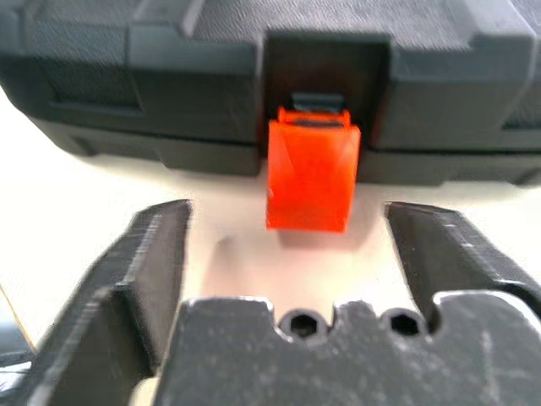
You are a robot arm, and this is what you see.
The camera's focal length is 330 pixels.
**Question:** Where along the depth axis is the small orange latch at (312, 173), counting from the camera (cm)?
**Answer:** Around 9.7cm

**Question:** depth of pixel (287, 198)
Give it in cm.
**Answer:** Around 10.2cm

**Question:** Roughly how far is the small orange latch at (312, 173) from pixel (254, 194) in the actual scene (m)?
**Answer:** Around 0.038m

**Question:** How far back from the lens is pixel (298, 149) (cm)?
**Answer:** Around 9.4cm

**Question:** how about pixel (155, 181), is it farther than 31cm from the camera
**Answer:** Nope

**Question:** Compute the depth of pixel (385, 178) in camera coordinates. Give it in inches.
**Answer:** Around 4.8in

